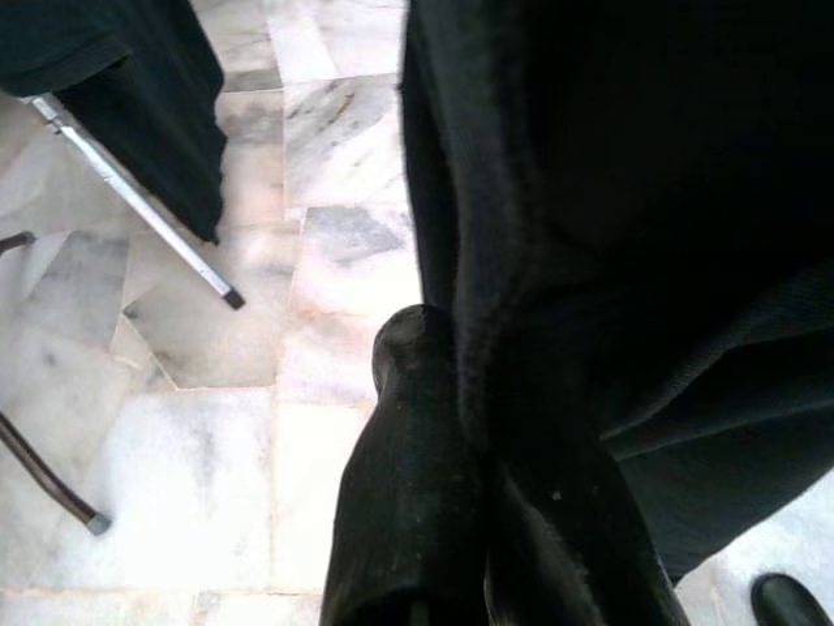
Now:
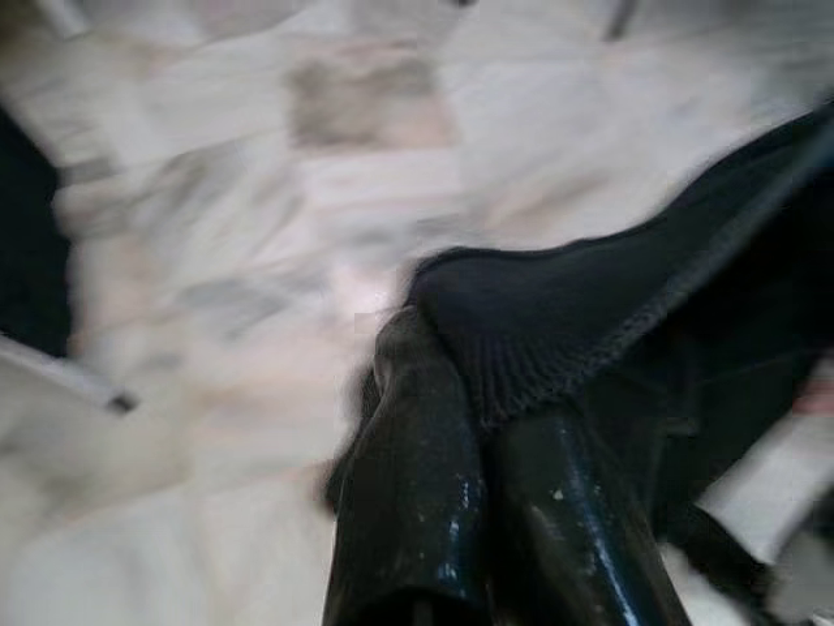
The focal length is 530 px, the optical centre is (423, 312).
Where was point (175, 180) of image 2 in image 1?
[329, 103]
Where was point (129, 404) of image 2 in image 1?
[240, 302]
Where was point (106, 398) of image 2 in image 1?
[223, 291]
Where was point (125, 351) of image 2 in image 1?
[248, 252]
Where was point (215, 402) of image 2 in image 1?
[315, 320]
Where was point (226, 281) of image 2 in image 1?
[352, 208]
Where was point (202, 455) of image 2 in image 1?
[291, 366]
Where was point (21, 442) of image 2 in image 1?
[148, 311]
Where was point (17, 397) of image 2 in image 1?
[154, 270]
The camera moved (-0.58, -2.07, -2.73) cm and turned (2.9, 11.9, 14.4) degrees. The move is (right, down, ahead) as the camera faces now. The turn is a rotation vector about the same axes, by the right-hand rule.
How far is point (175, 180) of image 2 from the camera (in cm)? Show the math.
In image 1: (329, 103)
Lens distortion: small
Corrected for the turn = (329, 103) rotated by (-2.9, -11.9, -14.4) degrees = (163, 165)
Disparity in y = 165 - 180 = -15 px
Pixels from centre = 165 - 312 = -147 px
Depth = (focal length * move down - pixels from centre * move ahead) / disparity = (530 * (-2.07) - (-147) * (-2.73)) / (-15) = (-1097.1 - 401.31) / (-15) = -1498.41 / (-15) = 99.9 cm
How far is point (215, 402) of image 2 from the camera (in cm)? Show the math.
In image 1: (315, 320)
Lens distortion: small
Corrected for the turn = (315, 320) rotated by (-2.9, -11.9, -14.4) degrees = (204, 391)
Disparity in x = 204 - 215 = -11 px
Pixels from centre = 204 - 423 = -219 px
Depth = (focal length * move right - pixels from centre * move ahead) / disparity = (530 * (-0.58) - (-219) * (-2.73)) / (-11) = (-307.4 - 597.87) / (-11) = -905.27 / (-11) = 82.3 cm
